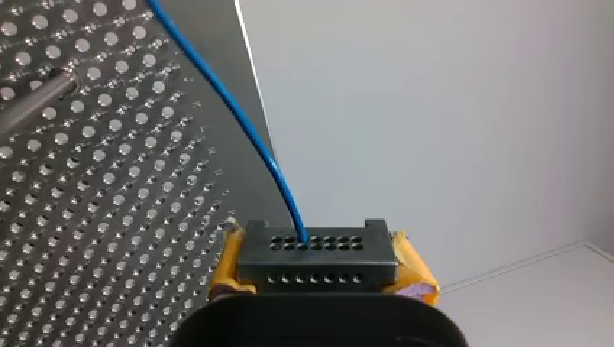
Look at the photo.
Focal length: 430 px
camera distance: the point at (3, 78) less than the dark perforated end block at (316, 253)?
no
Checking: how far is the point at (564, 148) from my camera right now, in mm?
around 1296 mm
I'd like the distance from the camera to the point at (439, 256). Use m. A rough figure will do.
around 1.34 m
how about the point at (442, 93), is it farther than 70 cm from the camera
yes
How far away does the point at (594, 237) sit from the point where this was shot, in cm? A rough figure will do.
around 147 cm
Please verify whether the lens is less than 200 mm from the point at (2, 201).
no
